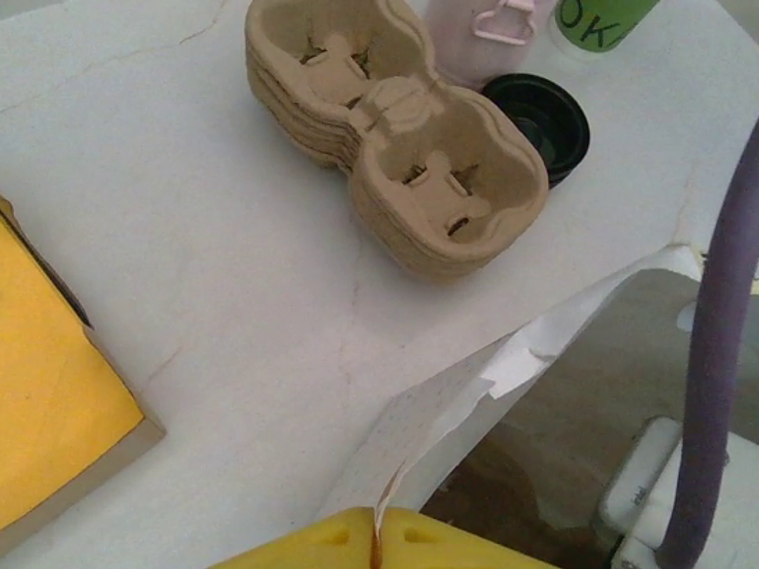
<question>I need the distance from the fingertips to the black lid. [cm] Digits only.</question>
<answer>40.9</answer>
